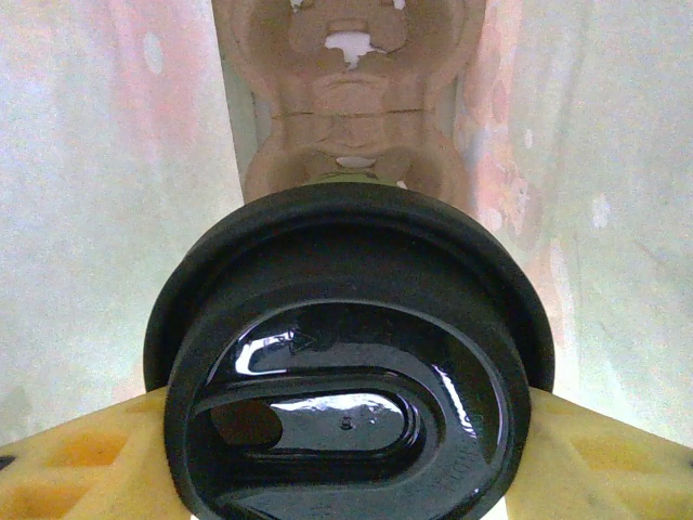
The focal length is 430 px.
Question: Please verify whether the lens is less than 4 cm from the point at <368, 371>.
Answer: nope

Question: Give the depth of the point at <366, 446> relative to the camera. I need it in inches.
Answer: 3.2 in

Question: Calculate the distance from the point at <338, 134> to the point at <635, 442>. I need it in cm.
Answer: 19.5 cm

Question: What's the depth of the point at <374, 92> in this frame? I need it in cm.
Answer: 22.1 cm

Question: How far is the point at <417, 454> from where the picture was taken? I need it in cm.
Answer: 8.0 cm

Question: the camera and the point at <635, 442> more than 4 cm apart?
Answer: yep

